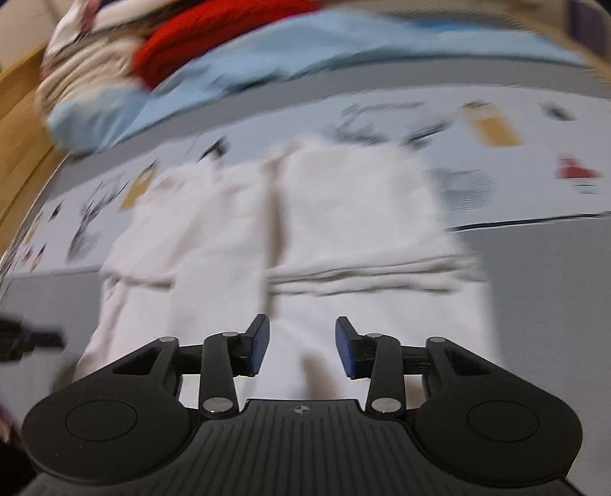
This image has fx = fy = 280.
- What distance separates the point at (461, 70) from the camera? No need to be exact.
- 41 centimetres from the camera.
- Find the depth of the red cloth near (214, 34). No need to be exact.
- Approximately 54 centimetres.
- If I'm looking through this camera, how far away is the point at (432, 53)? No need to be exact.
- Estimated at 45 centimetres.
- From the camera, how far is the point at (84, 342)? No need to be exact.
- Looks like 30 centimetres.
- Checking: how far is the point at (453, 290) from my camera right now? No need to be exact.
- Close to 19 centimetres.
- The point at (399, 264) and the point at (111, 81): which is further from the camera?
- The point at (111, 81), by depth.
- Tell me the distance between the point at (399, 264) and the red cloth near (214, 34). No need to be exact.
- Best guess: 73 centimetres.
